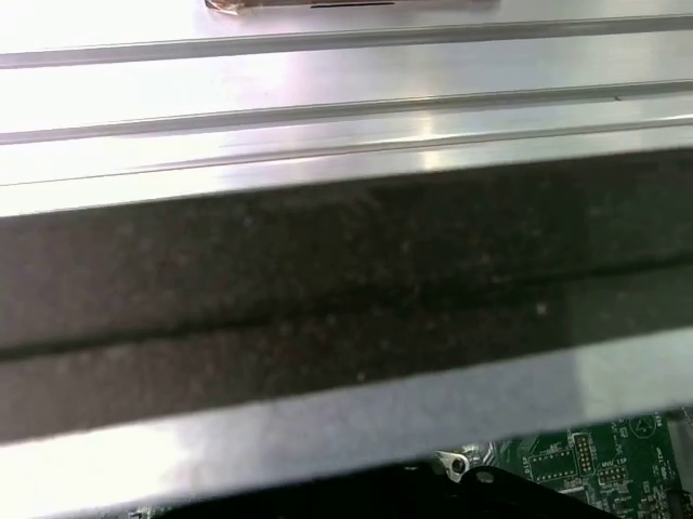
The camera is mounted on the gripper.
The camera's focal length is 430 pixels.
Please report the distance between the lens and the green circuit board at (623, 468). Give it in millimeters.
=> 179
